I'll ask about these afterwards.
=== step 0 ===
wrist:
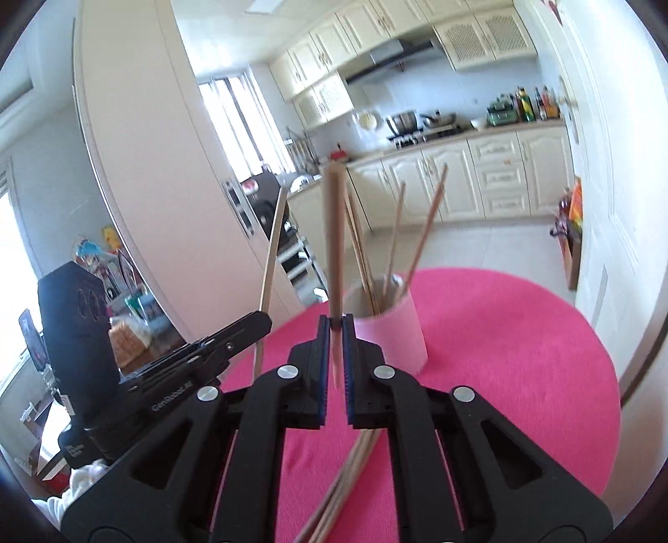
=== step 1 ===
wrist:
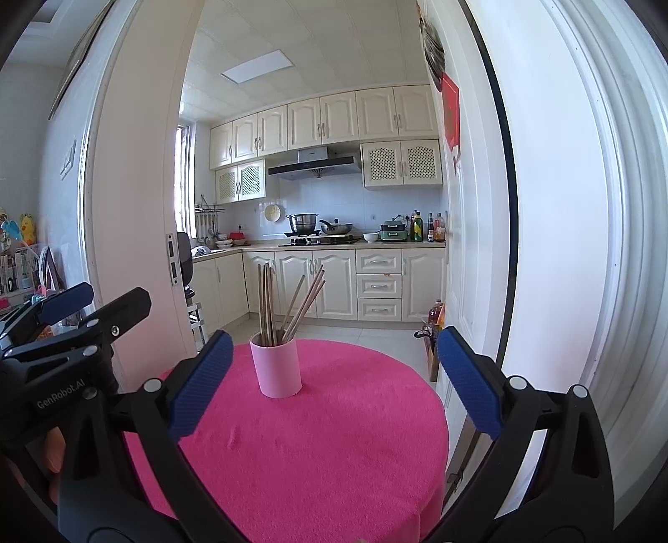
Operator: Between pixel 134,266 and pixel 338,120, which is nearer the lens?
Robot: pixel 134,266
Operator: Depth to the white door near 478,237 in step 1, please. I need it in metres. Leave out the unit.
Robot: 0.57
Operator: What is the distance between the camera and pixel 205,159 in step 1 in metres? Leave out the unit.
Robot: 2.82
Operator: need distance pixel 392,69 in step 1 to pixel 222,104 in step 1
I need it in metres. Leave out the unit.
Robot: 1.82
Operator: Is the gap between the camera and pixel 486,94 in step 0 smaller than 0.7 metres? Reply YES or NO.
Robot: NO
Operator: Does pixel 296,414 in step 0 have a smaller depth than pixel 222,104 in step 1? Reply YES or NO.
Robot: YES
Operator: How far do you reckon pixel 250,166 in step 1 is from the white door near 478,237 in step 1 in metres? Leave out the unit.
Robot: 2.84
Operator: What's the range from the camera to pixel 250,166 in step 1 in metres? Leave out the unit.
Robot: 2.83
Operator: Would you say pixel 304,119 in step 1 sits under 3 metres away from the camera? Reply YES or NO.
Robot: YES
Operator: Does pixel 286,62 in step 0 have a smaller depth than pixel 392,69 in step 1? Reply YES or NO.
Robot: NO
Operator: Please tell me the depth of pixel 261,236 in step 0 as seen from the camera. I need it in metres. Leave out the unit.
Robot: 0.59
